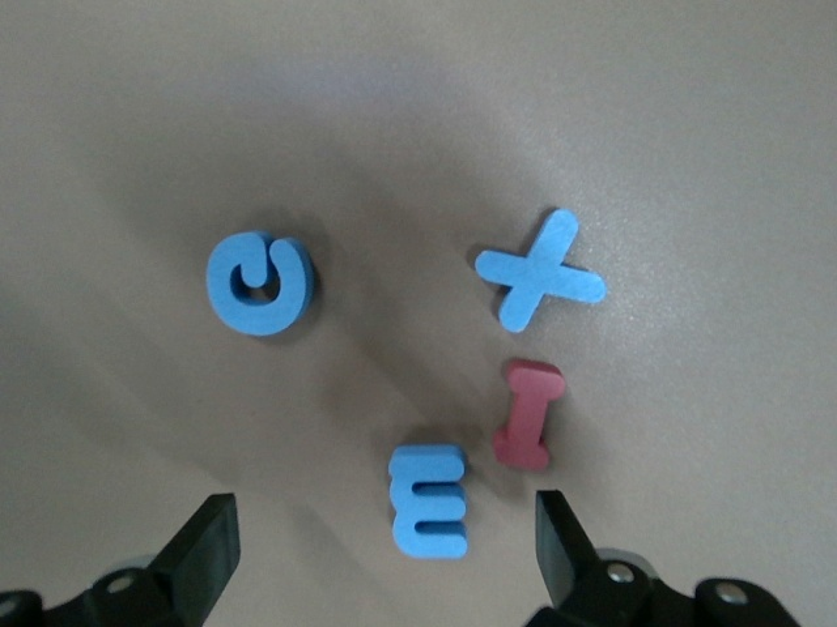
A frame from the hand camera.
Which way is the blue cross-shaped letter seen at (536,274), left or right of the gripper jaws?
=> right
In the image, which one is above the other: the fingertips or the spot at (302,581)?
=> the fingertips
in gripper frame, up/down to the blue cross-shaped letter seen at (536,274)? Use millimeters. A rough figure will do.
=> 73 up
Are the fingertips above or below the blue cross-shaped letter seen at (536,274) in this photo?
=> below
